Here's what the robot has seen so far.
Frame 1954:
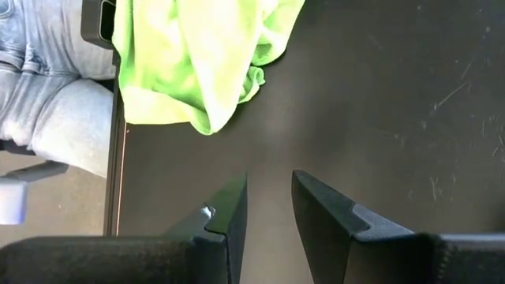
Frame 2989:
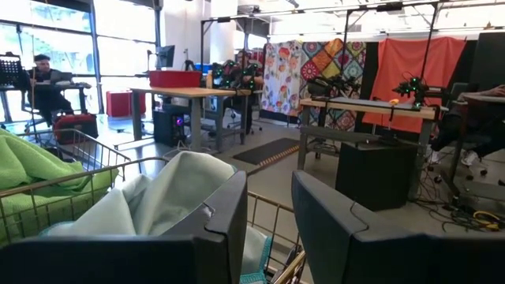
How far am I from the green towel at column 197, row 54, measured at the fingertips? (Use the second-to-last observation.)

~0.181 m

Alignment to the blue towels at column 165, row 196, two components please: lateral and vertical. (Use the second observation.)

Left 0.103 m, then down 0.093 m

